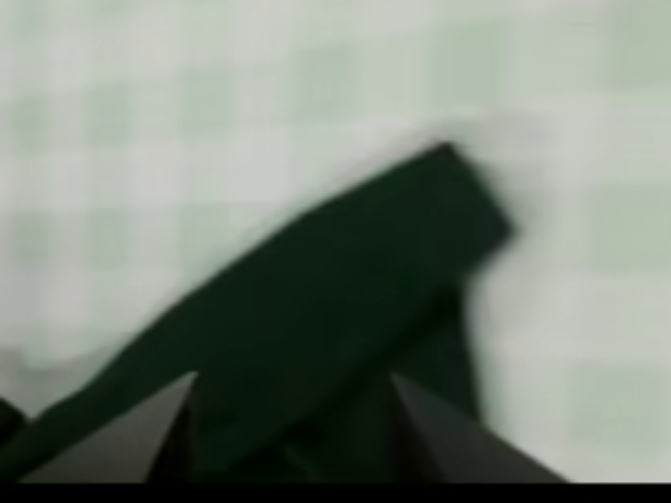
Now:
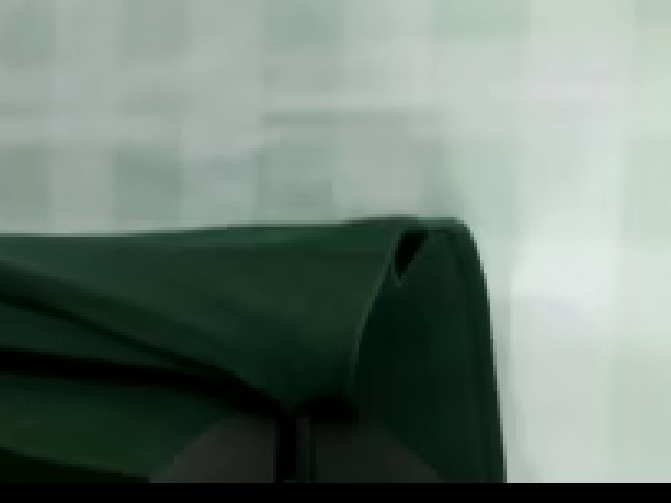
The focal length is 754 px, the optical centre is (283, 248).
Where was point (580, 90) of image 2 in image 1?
out of view
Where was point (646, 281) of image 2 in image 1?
out of view
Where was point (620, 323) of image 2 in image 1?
out of view
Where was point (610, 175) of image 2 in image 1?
out of view
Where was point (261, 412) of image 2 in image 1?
on the gripper
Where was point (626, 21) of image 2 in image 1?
out of view
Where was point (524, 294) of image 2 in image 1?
out of view
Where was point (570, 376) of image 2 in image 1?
out of view
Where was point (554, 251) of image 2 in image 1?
out of view
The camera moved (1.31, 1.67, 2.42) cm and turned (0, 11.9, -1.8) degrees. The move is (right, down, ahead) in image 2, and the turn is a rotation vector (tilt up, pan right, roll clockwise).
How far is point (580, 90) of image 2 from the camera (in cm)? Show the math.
Match in image 1: out of view, so can't triangulate
Depth ~ 28.7 cm
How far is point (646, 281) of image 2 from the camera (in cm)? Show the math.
Match in image 1: out of view, so can't triangulate
Depth ~ 28.1 cm
